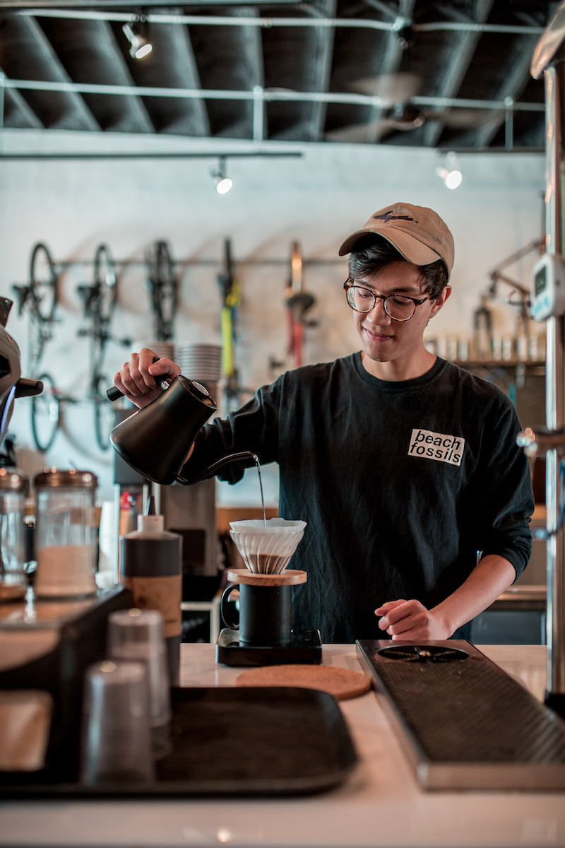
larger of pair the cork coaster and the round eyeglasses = the cork coaster
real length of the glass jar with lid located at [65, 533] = 0.16 meters
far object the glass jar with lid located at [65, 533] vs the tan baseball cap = the tan baseball cap
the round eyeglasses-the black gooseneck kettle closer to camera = the black gooseneck kettle
